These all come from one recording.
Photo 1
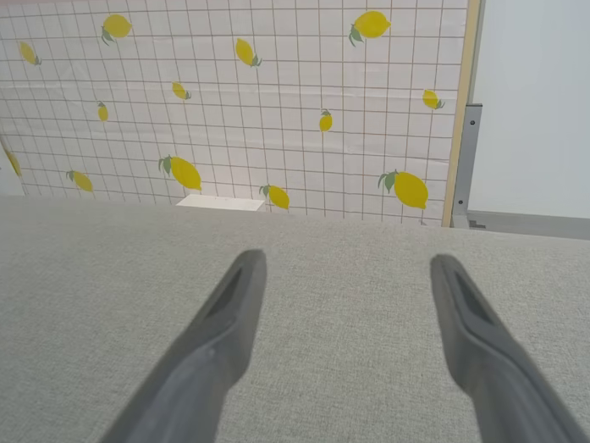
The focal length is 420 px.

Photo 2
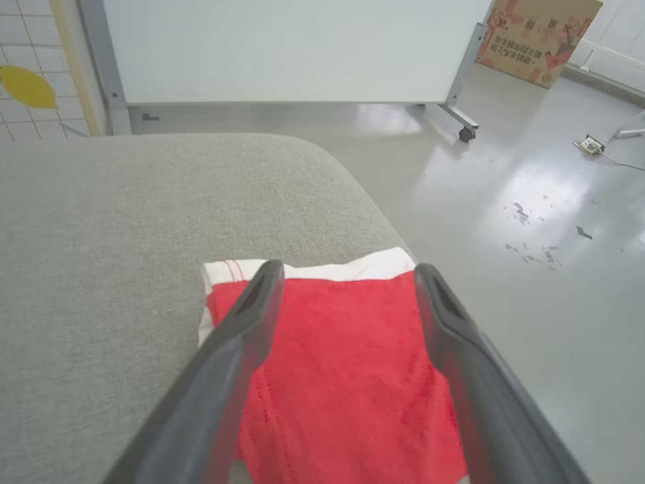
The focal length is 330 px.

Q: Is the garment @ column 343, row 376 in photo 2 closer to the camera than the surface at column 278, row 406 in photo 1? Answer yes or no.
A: yes
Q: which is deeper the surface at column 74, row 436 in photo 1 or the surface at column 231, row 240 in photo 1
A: the surface at column 231, row 240 in photo 1
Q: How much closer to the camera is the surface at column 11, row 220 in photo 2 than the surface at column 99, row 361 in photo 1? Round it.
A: 8 centimeters
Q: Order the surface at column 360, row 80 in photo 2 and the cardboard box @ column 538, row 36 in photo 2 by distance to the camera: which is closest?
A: the surface at column 360, row 80 in photo 2
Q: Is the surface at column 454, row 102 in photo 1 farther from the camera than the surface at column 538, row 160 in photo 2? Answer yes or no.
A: no
